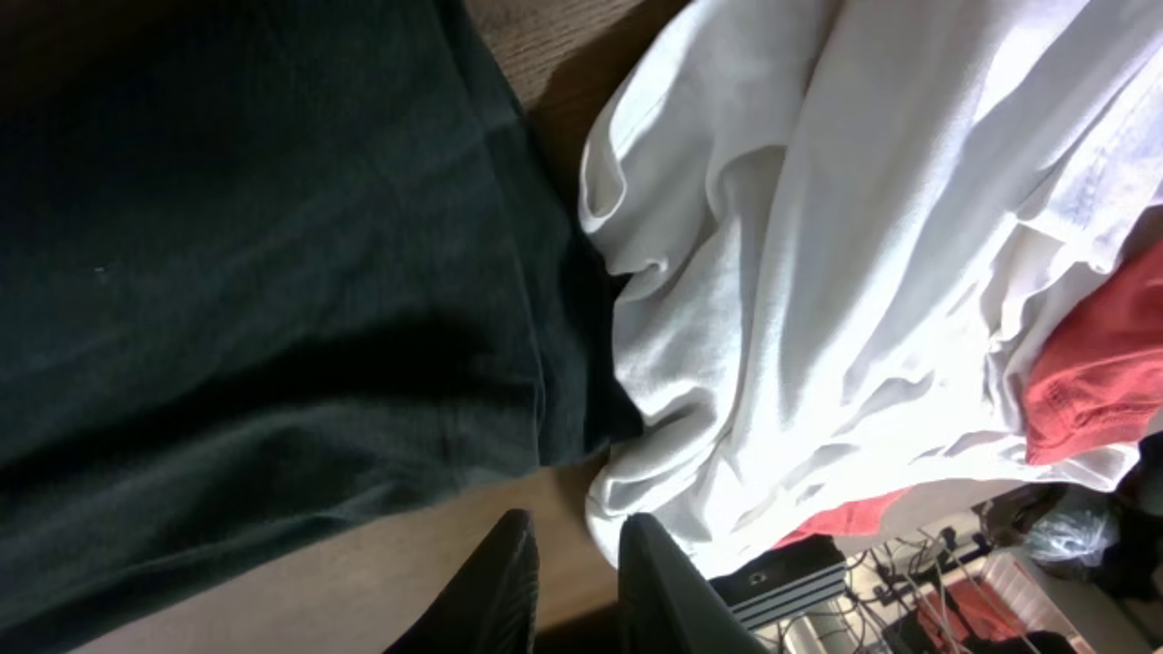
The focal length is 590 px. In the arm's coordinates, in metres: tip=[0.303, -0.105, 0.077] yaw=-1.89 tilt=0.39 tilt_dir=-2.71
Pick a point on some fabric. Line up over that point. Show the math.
Fabric: pixel (1096, 380)
Where the gripper would land: (497, 278)
Gap right in the picture ≈ 0.235 m
Gap up in the picture ≈ -0.084 m
Picture right, in the arm's axes = (cos(yaw), sin(yaw)) = (cos(-1.89), sin(-1.89)) = (-0.314, -0.949)
Picture up, in the arm's axes = (-sin(yaw), cos(yaw)) = (0.949, -0.314)
Move = gap right × picture right + gap up × picture up = 0.235 × (-0.314, -0.949) + (-0.084) × (0.949, -0.314) = (-0.154, -0.197) m
Goal = tip + move = (0.303, -0.105) + (-0.154, -0.197) = (0.149, -0.302) m
Distance to move = √((-0.154)² + (-0.197)²) = 0.250 m
Lined up before the move (within 0.02 m)? 0.250 ≥ 0.02, so no
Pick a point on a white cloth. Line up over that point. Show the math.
White cloth: pixel (874, 162)
Where the gripper would land: (497, 278)
Gap right in the picture ≈ 0.076 m
Gap up in the picture ≈ 0.036 m
Picture right, in the arm's axes = (cos(yaw), sin(yaw)) = (cos(-1.89), sin(-1.89)) = (-0.314, -0.949)
Picture up, in the arm's axes = (-sin(yaw), cos(yaw)) = (0.949, -0.314)
Move = gap right × picture right + gap up × picture up = 0.076 × (-0.314, -0.949) + 0.036 × (0.949, -0.314) = (0.010, -0.083) m
Goal = tip + move = (0.303, -0.105) + (0.010, -0.083) = (0.313, -0.188) m
Distance to move = √(0.010² + (-0.083)²) = 0.084 m
Lined up before the move (within 0.02 m)? 0.084 ≥ 0.02, so no
